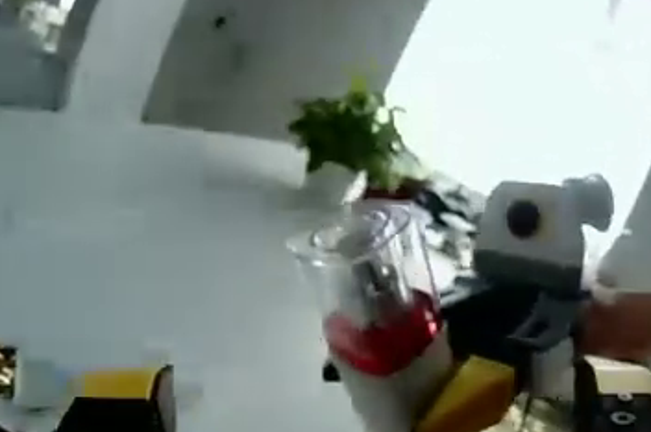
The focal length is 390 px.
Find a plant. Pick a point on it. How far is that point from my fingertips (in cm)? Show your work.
Where the fingertips would meet: pixel (351, 352), depth ≈ 12.4 cm
Plant: pixel (348, 130), depth ≈ 103.8 cm
Ahead = object depth - fingertip depth = 103.8 - 12.4 = 91.4 cm
Right of the fingertips ≈ -2.6 cm
Down from the fingertips ≈ -24.1 cm
Straight-line distance = √(ahead² + right² + down²) = √(91.4² + (-2.6)² + (-24.1)²) = 94.6 cm
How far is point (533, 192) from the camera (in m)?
0.21
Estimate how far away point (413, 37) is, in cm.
243.2
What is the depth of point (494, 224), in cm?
23.0
